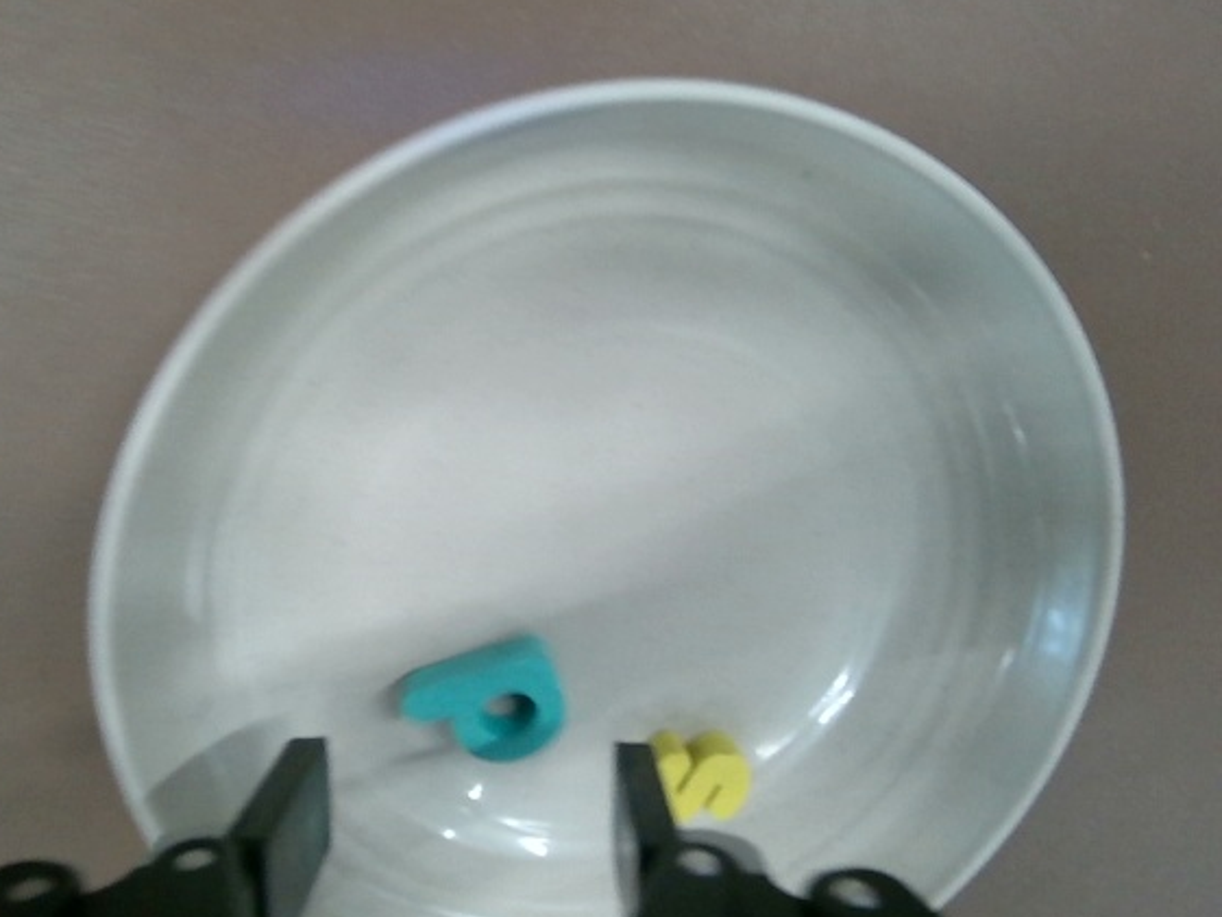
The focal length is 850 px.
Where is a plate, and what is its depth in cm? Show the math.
Location: (700, 240)
Edges: (89, 664), (1109, 407)
Size in the image = √((1109 - 89)² + (664 - 407)²) = 1052 px
True size ≈ 19.2 cm
Distance = focal length · true size / size in the image = 850 · 19.2 / 1052 = 15.5 cm
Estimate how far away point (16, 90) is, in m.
0.14
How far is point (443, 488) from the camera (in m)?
0.17
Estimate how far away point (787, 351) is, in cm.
16.9
